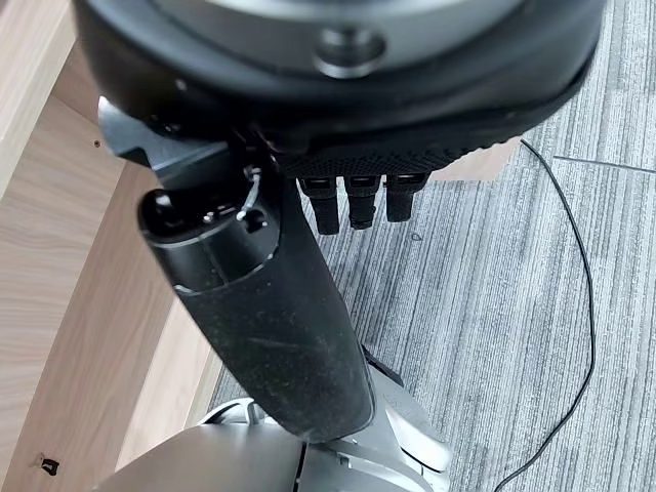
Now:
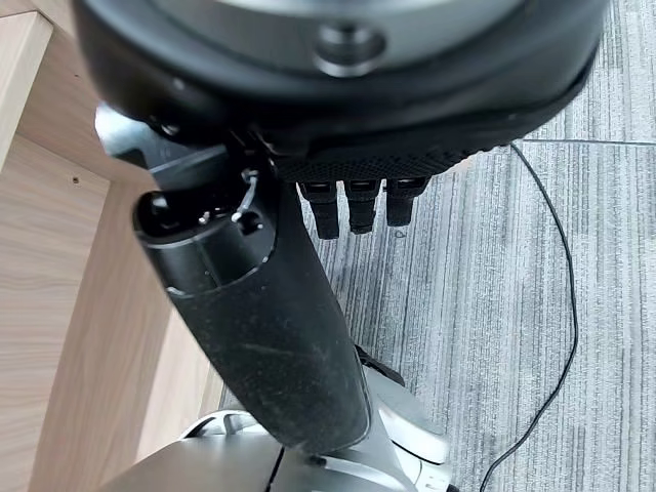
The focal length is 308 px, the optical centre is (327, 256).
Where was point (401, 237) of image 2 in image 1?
[417, 240]
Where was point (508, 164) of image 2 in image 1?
[536, 179]
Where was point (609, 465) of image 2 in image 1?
[597, 490]
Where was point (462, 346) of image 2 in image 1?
[466, 356]
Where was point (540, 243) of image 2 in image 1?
[558, 262]
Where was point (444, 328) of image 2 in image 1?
[450, 336]
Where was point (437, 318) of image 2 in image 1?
[444, 325]
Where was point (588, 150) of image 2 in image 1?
[618, 174]
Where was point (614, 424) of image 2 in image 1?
[608, 451]
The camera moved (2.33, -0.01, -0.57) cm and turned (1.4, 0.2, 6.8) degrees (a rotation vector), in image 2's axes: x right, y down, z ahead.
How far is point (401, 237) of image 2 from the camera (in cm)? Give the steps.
Same point in image 1: (417, 240)
Lens distortion: small
Without the rotation = (417, 240) rotated by (-1.4, -0.2, -6.8) degrees = (414, 237)
Disparity in x = 414 − 401 = 13 px
Pixels from centre = 414 − 327 = 87 px
Depth = (focal length × move right − pixels from centre × move ahead) ÷ disparity = (308 × 2.33 − 87 × (-0.57)) ÷ 13 = (717.64 − (-49.59)) ÷ 13 = 767.23 ÷ 13 = 59.0 cm
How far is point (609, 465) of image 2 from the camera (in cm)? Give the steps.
Same point in image 1: (597, 490)
Lens distortion: too large to triangulate
Depth by eye ≈ 45.5 cm
